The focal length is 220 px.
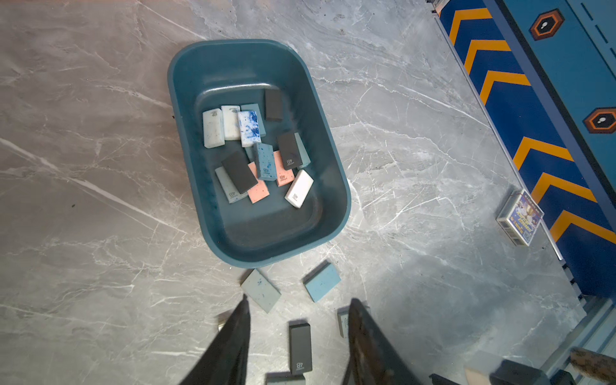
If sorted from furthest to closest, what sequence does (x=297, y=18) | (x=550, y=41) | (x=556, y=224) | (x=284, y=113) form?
(x=556, y=224) > (x=550, y=41) > (x=297, y=18) > (x=284, y=113)

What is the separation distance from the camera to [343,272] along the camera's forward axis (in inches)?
11.71

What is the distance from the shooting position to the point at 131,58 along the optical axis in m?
0.286

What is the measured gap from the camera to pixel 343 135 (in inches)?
13.83

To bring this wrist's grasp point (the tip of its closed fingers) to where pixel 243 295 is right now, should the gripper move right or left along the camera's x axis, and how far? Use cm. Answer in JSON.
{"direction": "left", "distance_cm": 6.9}

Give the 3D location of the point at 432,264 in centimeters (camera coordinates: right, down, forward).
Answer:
(20.7, 11.2, 34.0)

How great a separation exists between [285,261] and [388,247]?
15.9 cm

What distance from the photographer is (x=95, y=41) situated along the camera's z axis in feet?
0.912

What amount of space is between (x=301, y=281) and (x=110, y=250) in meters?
0.216

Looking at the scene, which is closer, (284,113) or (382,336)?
(382,336)

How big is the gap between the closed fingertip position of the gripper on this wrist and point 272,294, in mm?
178

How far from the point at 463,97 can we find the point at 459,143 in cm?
11.2

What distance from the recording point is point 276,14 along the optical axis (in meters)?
0.373

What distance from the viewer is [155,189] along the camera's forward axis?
257mm

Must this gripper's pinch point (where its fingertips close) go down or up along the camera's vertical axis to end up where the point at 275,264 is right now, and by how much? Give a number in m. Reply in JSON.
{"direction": "down", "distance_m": 0.039}

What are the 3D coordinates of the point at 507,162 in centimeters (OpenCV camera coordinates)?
(43.0, -5.1, 44.9)

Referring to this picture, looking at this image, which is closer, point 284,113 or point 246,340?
point 246,340

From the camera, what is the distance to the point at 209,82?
0.289 m

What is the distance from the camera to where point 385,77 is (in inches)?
16.10

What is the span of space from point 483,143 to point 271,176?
1.489 feet

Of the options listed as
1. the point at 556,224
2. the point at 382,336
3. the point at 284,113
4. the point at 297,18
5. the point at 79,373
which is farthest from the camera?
the point at 556,224

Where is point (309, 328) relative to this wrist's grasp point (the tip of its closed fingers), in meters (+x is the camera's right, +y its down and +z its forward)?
(0.010, 0.106, 0.164)

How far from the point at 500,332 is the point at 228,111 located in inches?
20.73

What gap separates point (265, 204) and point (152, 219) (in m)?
0.130

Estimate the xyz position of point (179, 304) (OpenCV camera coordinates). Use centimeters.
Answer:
(-13.3, 11.9, 23.7)

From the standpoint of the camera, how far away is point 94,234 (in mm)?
231

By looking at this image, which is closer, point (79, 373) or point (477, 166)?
point (79, 373)
